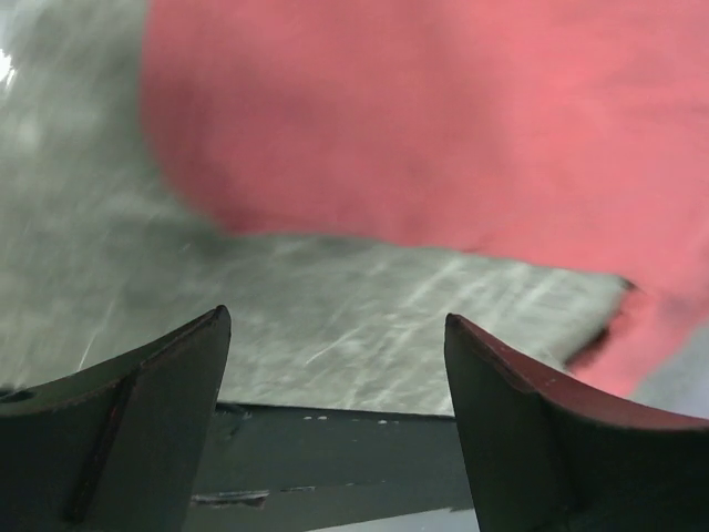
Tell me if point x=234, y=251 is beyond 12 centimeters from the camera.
Yes
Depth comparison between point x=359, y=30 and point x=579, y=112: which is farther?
point x=579, y=112
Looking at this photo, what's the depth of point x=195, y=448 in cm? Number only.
12.0
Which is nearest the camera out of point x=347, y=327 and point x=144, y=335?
point x=144, y=335
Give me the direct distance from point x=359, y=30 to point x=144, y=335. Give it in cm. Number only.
14.8
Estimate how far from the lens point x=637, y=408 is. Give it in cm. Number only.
7.0
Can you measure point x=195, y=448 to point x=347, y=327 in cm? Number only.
12.4
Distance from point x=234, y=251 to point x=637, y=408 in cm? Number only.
15.0
